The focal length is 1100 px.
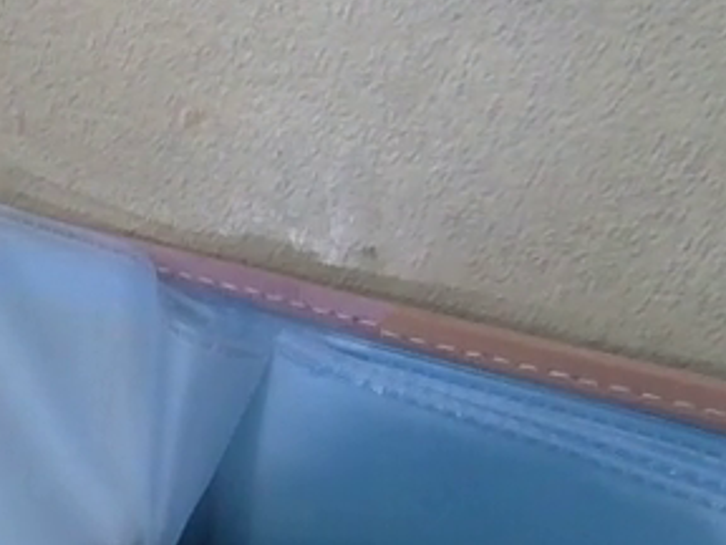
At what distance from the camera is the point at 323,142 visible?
125 mm

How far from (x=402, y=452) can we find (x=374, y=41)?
0.045 meters

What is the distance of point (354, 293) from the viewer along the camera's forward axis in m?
0.129

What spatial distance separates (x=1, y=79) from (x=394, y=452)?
67 millimetres

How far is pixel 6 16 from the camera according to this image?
5.22 inches

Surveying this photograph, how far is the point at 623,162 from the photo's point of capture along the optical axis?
0.116 m

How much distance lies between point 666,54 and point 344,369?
46 mm

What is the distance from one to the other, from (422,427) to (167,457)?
32 millimetres

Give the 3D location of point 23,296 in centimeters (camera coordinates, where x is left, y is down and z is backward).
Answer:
(4.4, 0.3, -13.7)

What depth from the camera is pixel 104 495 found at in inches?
5.40

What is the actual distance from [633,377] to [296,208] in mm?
41

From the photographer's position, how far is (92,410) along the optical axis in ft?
0.445

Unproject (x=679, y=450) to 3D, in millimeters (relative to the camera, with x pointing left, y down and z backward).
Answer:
(-32, 18, -118)

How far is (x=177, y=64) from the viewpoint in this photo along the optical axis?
5.02 inches

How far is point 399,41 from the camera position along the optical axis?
119mm

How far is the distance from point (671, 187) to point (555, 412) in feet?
0.083

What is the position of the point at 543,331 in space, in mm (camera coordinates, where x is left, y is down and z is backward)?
(-19, 7, -123)

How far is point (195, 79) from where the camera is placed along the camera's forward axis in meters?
0.127
